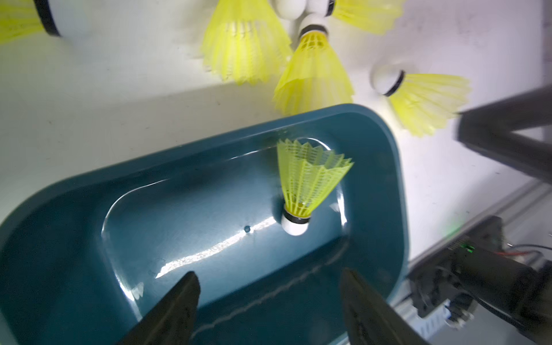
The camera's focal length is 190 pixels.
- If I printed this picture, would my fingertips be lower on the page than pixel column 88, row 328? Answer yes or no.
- No.
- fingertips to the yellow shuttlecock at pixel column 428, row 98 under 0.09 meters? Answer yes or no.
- No.
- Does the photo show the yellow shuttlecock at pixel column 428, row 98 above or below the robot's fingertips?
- Above.
